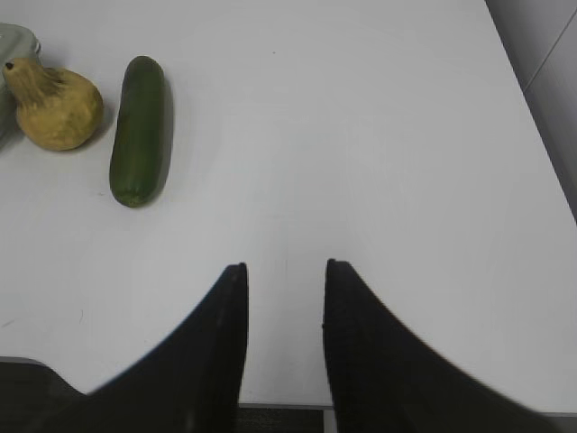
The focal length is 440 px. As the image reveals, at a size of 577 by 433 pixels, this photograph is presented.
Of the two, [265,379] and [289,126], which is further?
[289,126]

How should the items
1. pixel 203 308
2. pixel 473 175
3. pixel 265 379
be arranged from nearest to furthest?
pixel 203 308, pixel 265 379, pixel 473 175

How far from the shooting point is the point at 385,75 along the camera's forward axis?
51.5 centimetres

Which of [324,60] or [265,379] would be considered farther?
[324,60]

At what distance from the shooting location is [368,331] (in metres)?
0.08

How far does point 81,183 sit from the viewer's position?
0.40m

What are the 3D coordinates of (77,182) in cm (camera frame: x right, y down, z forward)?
(-19.1, -1.6, 39.9)

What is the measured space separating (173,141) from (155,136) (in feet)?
0.14

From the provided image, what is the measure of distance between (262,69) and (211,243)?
232mm

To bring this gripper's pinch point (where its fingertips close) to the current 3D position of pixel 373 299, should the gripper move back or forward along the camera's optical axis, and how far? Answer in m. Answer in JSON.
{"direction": "back", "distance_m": 0.024}

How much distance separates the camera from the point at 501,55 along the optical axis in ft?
1.80

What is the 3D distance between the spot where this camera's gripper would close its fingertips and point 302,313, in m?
0.23

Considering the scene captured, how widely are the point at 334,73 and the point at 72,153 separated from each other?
29.1 centimetres

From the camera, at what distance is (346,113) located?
0.47 m

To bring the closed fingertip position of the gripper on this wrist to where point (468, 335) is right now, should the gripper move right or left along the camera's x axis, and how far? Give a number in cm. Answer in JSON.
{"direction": "right", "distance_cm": 13.6}

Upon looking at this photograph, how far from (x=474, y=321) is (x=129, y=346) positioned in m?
0.26

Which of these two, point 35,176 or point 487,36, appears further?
point 487,36

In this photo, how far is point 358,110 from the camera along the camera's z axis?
0.48 metres

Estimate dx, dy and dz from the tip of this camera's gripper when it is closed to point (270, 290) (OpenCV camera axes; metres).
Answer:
(-0.014, 0.047, 0.230)

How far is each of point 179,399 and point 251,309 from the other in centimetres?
28.4

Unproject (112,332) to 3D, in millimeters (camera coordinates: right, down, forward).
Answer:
(-130, 96, 325)

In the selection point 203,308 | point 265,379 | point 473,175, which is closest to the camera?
point 203,308

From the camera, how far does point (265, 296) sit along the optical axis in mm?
348

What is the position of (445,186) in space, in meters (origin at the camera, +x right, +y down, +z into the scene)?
(0.148, -0.013, 0.422)

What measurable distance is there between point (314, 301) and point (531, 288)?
0.590 ft

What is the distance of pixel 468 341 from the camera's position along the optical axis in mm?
336

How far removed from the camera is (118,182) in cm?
36.2
